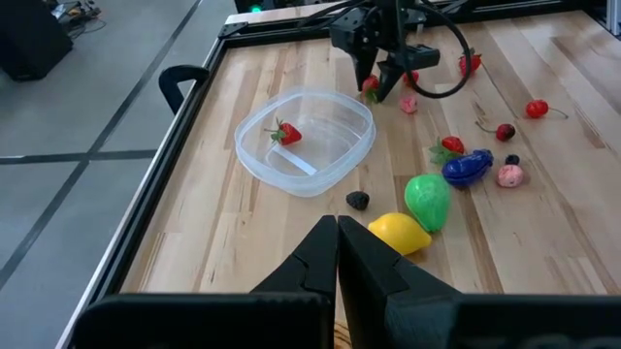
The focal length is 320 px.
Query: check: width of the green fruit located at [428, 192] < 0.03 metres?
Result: nope
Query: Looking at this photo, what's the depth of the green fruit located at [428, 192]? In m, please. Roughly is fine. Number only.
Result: 0.33
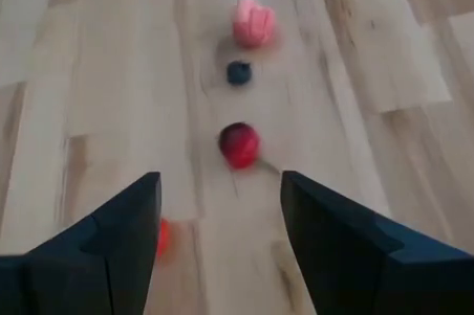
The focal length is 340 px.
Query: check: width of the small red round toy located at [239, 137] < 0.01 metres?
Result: nope
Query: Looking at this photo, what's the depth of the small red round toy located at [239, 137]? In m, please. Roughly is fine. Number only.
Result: 0.17
